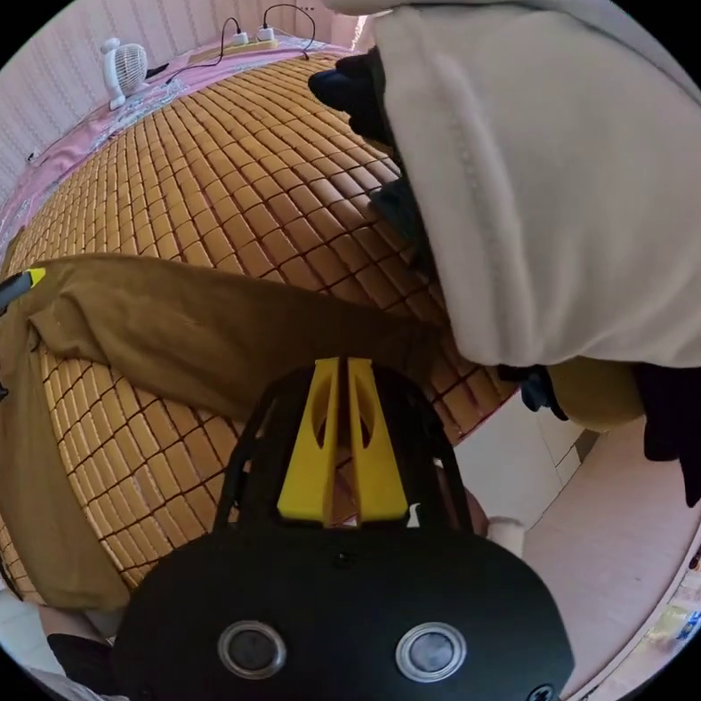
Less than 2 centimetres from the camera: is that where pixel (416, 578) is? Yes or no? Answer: no
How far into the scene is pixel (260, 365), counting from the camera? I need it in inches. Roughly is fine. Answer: 7 inches
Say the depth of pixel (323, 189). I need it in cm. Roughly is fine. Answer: 23 centimetres
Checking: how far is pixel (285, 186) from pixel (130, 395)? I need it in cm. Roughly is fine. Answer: 26 centimetres
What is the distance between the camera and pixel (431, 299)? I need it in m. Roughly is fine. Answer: 0.20 metres
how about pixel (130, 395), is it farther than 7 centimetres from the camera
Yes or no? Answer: yes
